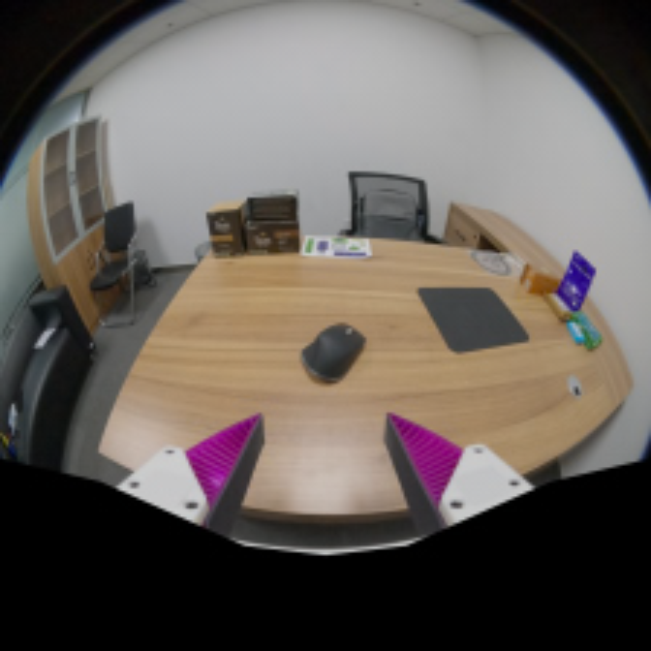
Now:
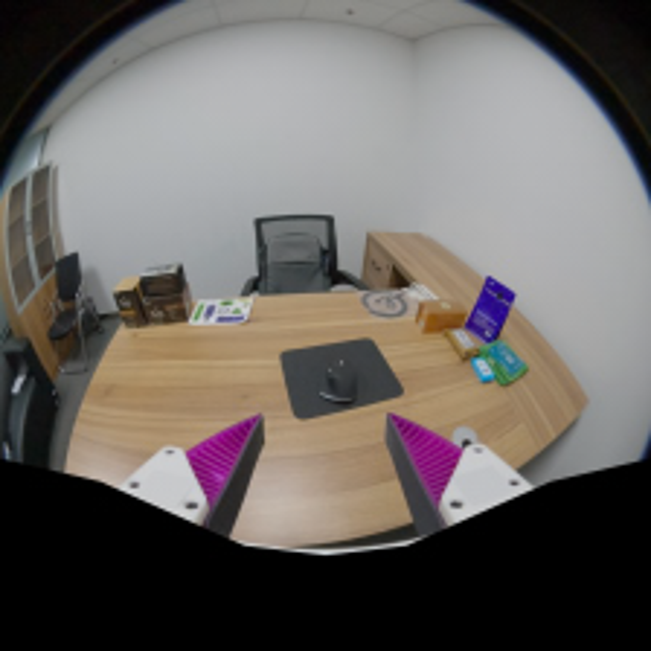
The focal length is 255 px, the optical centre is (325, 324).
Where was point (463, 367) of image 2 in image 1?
[562, 327]
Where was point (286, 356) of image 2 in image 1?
[423, 292]
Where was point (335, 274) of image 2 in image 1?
[426, 236]
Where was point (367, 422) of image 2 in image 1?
[512, 360]
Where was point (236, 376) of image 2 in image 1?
[376, 306]
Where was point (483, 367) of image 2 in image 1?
[576, 329]
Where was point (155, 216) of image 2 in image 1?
[226, 168]
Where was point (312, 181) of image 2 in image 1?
[394, 148]
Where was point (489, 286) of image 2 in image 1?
[575, 260]
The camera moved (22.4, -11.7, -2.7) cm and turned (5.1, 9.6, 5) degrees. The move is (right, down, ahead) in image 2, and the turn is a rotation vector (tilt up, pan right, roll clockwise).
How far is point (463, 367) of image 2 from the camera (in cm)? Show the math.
In image 1: (562, 327)
Lens distortion: too large to triangulate
Estimated depth ≈ 62.8 cm
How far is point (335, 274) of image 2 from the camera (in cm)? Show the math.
In image 1: (426, 236)
Lens distortion: too large to triangulate
Estimated depth ≈ 134.4 cm
